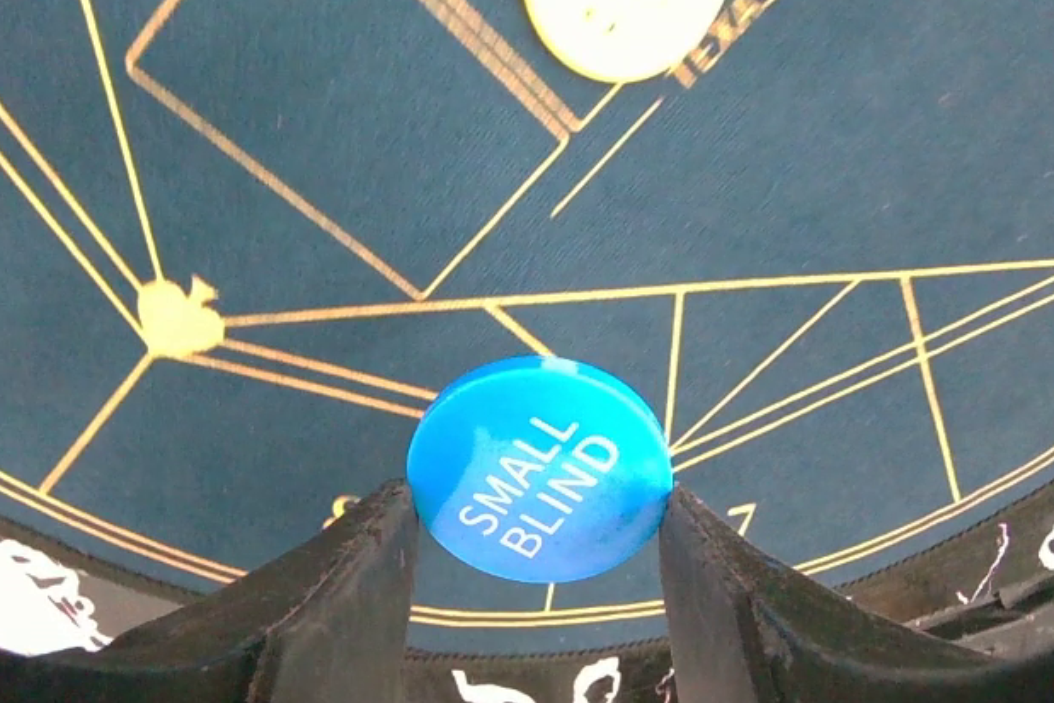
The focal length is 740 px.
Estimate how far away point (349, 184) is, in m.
0.190
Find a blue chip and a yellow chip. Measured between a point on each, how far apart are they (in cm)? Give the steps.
Blue chip: pixel (538, 463), depth ≈ 13.3 cm
Yellow chip: pixel (618, 36), depth ≈ 18.0 cm
Gap across the image ≈ 10.3 cm
Depth gap = 18.0 - 13.3 = 4.7 cm
Distance = √(gap across the image² + depth gap²) = √(10.3² + 4.7²) = 11.3 cm
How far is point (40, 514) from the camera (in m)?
0.218
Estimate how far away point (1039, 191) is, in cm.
22.9
